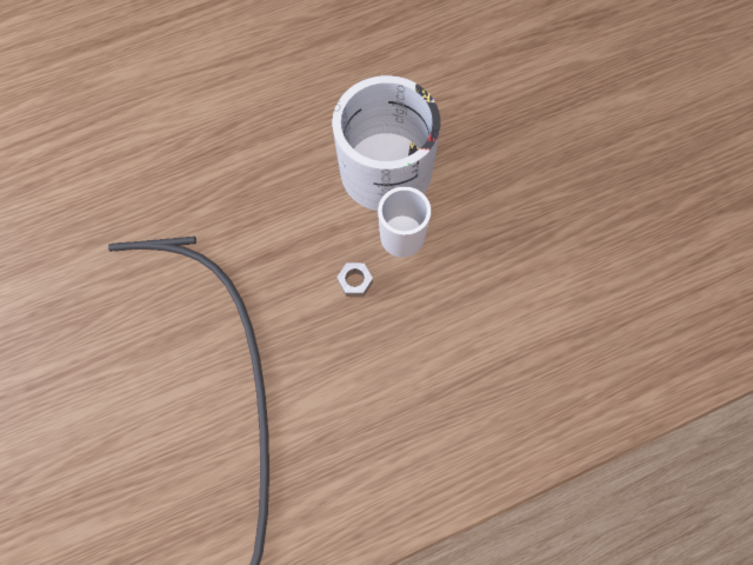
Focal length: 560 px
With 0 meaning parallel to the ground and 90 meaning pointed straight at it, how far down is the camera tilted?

72°

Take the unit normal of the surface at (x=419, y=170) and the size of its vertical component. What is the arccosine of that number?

90°

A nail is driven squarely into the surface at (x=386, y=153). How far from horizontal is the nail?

90°

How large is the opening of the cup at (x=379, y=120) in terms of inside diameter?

5.4 cm

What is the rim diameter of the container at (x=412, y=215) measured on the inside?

2.7 cm

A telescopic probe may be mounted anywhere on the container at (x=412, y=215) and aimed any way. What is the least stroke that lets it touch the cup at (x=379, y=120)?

0.3 cm

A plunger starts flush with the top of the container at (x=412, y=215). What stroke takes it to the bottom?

3.5 cm

